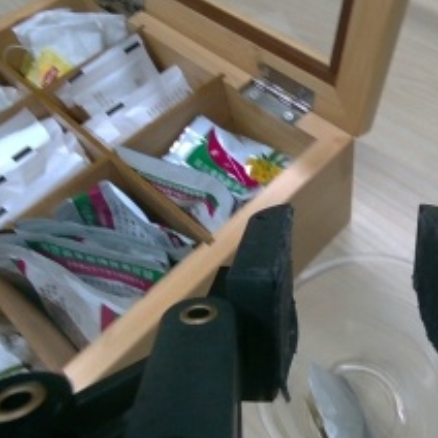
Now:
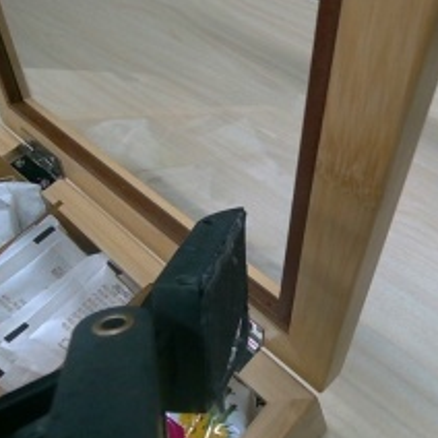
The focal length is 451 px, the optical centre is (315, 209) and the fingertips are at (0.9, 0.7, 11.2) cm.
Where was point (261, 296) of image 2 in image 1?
[311, 65]
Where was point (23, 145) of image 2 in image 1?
out of view
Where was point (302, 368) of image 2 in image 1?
[343, 122]
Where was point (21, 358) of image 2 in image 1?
[119, 131]
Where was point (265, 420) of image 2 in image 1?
[315, 148]
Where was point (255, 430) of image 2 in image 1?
[305, 155]
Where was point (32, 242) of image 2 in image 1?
[122, 51]
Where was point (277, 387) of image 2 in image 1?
[324, 130]
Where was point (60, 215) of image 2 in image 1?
[144, 34]
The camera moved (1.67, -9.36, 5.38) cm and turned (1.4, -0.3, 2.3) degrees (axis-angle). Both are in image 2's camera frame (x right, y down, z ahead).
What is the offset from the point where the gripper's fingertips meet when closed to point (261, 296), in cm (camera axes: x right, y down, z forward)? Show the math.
Match in image 1: (311, 65)
Lens distortion: small
Corrected for the turn = (311, 65) rotated by (-1.4, 0.3, -2.3) degrees = (308, 77)
Disparity in y = 77 - 296 = -219 px
Pixels from centre = 77 - 209 = -132 px
Depth = (focal length * move down - pixels from centre * move ahead) / disparity = (451 * (-9.36) - (-132) * 5.38) / (-219) = (-4221.36 - (-710.16)) / (-219) = -3511.2 / (-219) = 16.0 cm
Right of the camera = (x - centre x) * depth / focal length = (261 - 315) * 16.0 / 451 = -1.9 cm
Down from the camera = (y - centre y) * depth / focal length = (296 - 209) * 16.0 / 451 = 3.1 cm
Offset = (right, down, depth) - fingertips = (-1.9, 3.1, 16.0) - (0.9, 0.7, 11.2) = (-2.8, 2.4, 4.8) cm
If I closed now, would that point be between the fingertips? no
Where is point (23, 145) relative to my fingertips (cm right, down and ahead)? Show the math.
Match in image 1: out of view, so can't triangulate
Estimated depth: about 23.5 cm
Right of the camera = (x - centre x) * depth / focal length = (23 - 315) * 23.5 / 451 = -15.2 cm
Down from the camera = (y - centre y) * depth / focal length = (145 - 209) * 23.5 / 451 = -3.3 cm
Offset = (right, down, depth) - fingertips = (-15.2, -3.3, 23.5) - (0.9, 0.7, 11.2) = (-16.1, -4.0, 12.3) cm
If I closed now, would that point be between the fingertips? no
